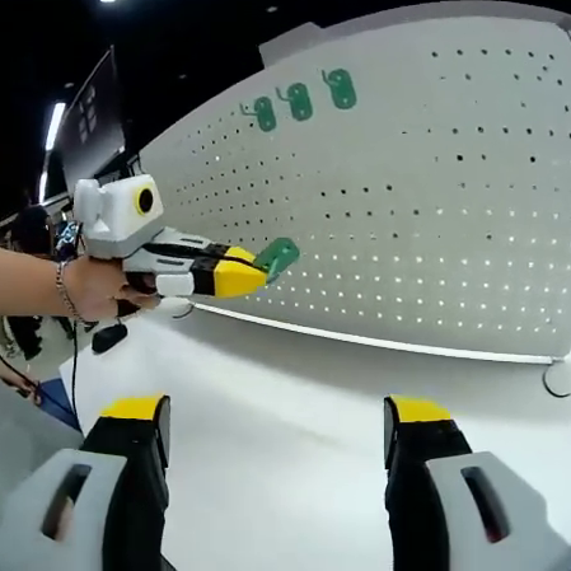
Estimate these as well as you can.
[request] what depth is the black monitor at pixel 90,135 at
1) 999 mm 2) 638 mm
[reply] 2) 638 mm
